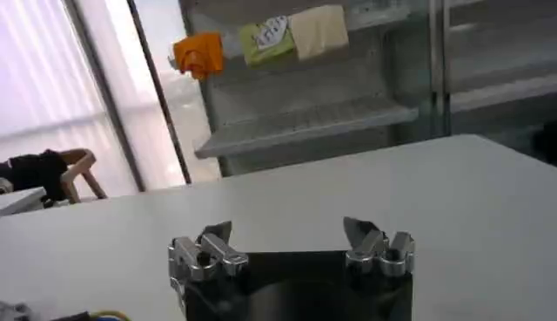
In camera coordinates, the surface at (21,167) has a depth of 163.4 cm.
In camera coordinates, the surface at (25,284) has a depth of 40.4 cm.
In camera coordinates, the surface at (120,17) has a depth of 163.9 cm.
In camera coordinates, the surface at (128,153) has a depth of 189.6 cm.
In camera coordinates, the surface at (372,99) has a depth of 140.1 cm.
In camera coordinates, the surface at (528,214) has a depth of 32.7 cm.
